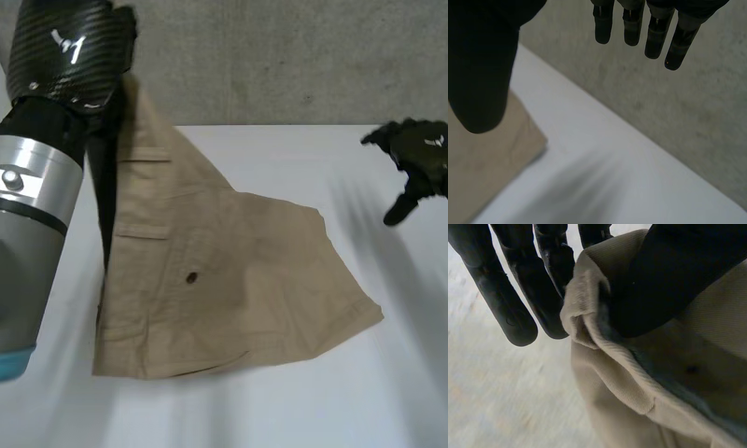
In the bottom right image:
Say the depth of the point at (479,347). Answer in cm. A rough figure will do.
67 cm, roughly.
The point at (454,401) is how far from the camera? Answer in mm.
Maybe 625 mm.
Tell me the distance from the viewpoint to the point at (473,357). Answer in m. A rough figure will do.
Looks like 0.66 m.
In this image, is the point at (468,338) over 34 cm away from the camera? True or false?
true
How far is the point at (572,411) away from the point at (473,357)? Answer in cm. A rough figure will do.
About 32 cm apart.
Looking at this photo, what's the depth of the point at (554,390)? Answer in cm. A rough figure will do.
66 cm, roughly.
